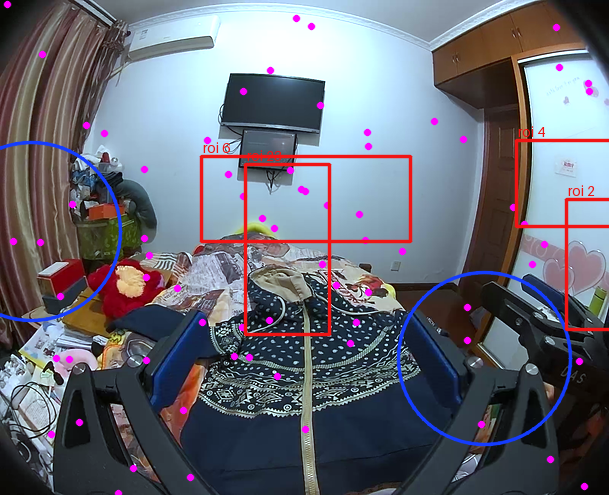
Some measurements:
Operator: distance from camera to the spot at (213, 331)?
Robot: about 0.56 m
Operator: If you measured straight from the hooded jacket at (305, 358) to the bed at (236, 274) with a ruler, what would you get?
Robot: about 0.49 m
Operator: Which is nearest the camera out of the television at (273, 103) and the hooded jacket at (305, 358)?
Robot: the hooded jacket
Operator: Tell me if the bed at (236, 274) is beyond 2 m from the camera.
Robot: no
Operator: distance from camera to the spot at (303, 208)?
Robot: about 1.82 m
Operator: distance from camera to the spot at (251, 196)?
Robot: about 1.73 m
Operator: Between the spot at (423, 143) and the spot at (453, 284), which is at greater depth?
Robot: the spot at (453, 284)
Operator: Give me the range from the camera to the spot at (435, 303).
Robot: about 1.93 m
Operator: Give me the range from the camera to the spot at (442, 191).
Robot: about 1.94 m
